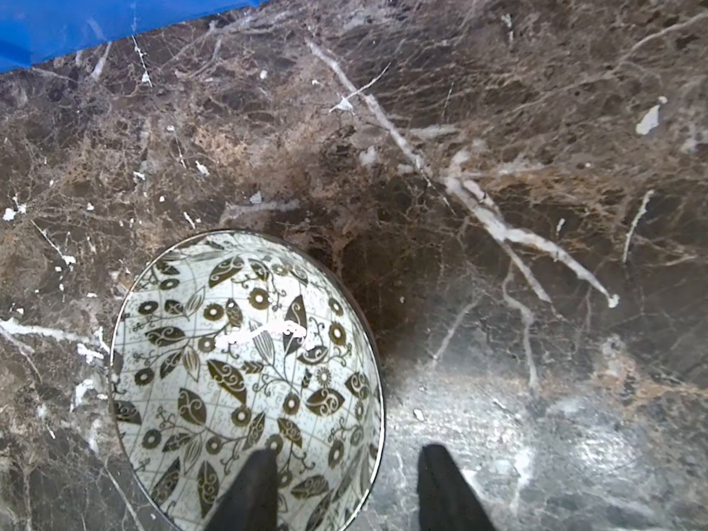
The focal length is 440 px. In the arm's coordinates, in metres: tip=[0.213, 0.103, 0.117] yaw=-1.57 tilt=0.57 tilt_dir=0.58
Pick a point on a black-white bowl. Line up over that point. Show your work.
Black-white bowl: at (246, 376)
Going straight down, the gripper lands at: (424, 341)
Offset right in the image ≈ -0.086 m
Offset up in the image ≈ -0.021 m
Image right, in the arm's axes = (cos(yaw), sin(yaw)) = (cos(-1.57), sin(-1.57)) = (0.001, -1.000)
Image up, in the arm's axes = (-sin(yaw), cos(yaw)) = (1.000, 0.001)
Move = offset right × image right + offset up × image up = -0.086 × (0.001, -1.000) + (-0.021) × (1.000, 0.001) = (-0.021, 0.086) m
Target = tip + move = (0.213, 0.103) + (-0.021, 0.086) = (0.192, 0.189) m
Distance to move = √((-0.021)² + 0.086²) = 0.089 m
Already lined up (within 0.02 m)? 0.089 ≥ 0.02, so no
